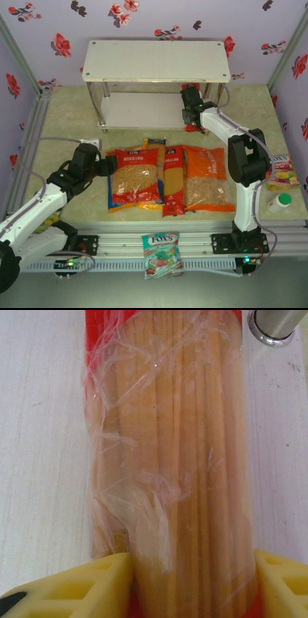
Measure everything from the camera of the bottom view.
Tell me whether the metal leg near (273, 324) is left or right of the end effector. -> Right
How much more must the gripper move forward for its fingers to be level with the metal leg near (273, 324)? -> Approximately 97 mm
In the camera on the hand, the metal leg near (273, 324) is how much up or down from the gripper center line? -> Up by 86 mm
